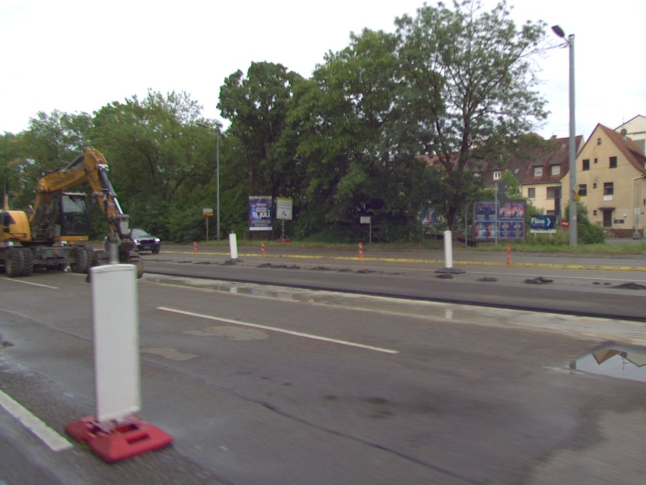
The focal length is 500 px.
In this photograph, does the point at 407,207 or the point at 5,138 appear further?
the point at 5,138

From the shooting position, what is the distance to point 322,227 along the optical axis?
127 ft

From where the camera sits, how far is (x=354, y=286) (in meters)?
13.0

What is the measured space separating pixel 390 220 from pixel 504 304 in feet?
90.0

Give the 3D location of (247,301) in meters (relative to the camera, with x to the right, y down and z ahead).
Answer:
(-1.60, 1.23, 10.96)

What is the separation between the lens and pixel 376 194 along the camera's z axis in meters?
33.8

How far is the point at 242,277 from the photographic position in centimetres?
1700

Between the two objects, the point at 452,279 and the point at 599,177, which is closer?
the point at 452,279

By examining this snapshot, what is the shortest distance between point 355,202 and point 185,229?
2138 cm

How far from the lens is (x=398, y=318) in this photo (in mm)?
33720

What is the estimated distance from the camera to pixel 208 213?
44839 millimetres

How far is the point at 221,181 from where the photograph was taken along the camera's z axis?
156 feet

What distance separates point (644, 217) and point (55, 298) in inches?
2203

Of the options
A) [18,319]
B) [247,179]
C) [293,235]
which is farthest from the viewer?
[247,179]

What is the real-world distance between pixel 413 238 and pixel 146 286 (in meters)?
21.3

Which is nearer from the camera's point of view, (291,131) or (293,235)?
(291,131)

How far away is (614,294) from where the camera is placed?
9684 mm

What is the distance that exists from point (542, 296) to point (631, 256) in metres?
12.5

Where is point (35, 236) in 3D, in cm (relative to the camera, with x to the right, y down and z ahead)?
(-1084, -23, 2027)

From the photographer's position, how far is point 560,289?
10654mm

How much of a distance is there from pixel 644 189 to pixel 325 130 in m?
38.3

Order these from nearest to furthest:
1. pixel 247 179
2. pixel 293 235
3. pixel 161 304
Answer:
pixel 161 304 → pixel 293 235 → pixel 247 179

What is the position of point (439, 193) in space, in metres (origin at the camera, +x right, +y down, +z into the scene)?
(7.71, -3.12, 32.09)
